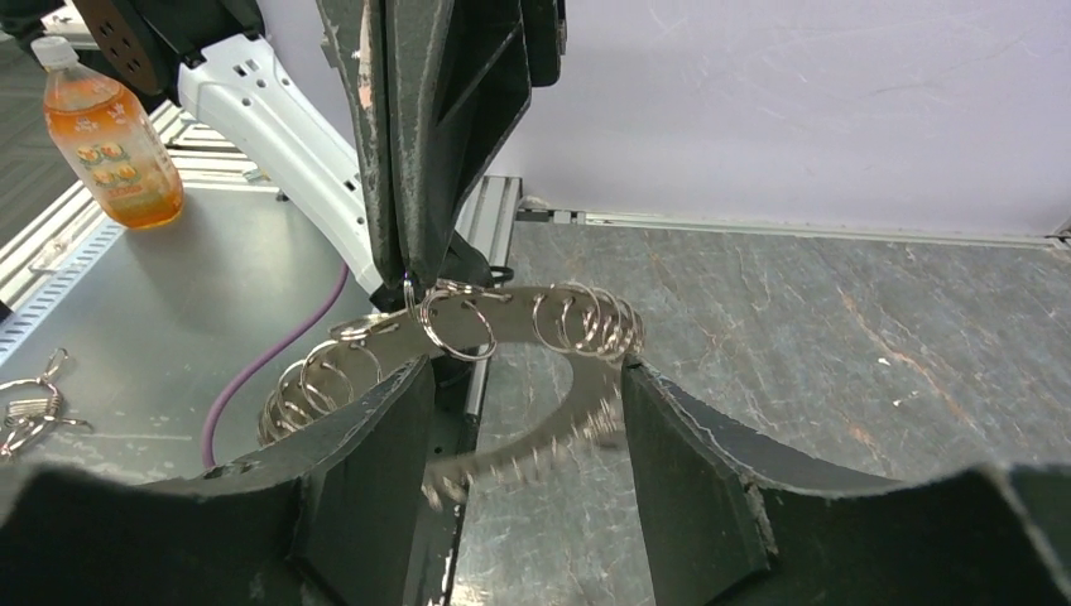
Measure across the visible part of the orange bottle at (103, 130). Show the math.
True size ≈ 9.2 cm
Edge pixels: (64, 157), (140, 105)
Size in the image = √((140 - 64)² + (157 - 105)²) = 92 px
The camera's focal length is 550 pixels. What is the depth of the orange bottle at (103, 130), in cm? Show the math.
Distance from the camera = focal length × true size / size in the image = 550 × 9.2 / 92 = 55.0 cm
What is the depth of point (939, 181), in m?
0.668
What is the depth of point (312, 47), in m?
0.623
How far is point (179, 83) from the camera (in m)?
0.368
